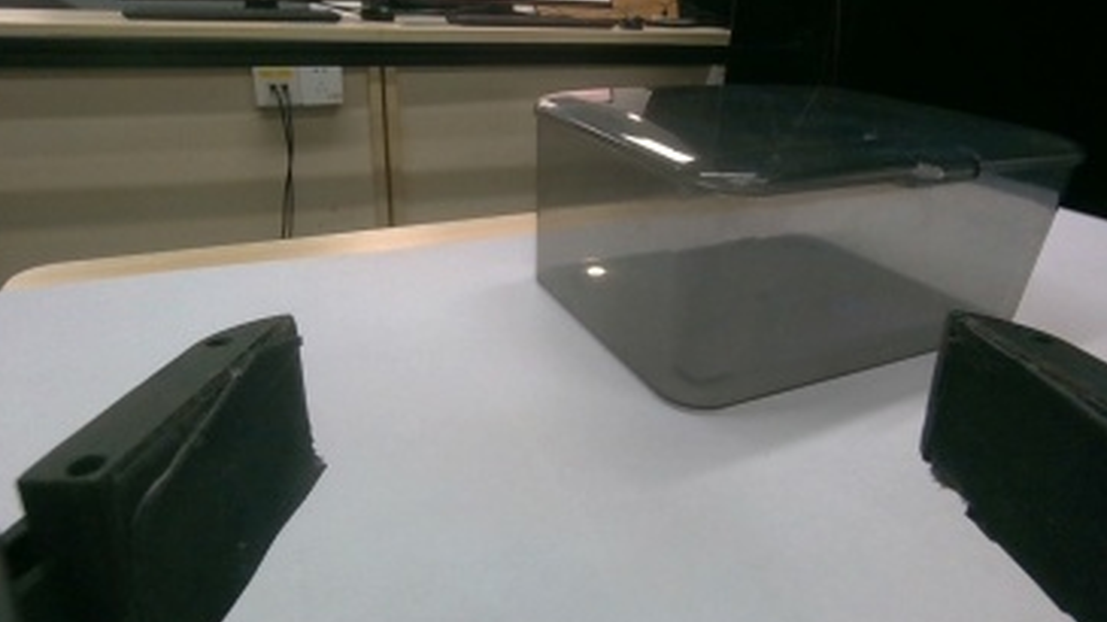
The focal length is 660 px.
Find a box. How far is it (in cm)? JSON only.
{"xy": [793, 232], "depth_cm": 25.1}
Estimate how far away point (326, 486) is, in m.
0.227
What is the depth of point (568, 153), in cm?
32.1
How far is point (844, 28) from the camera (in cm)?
142.4
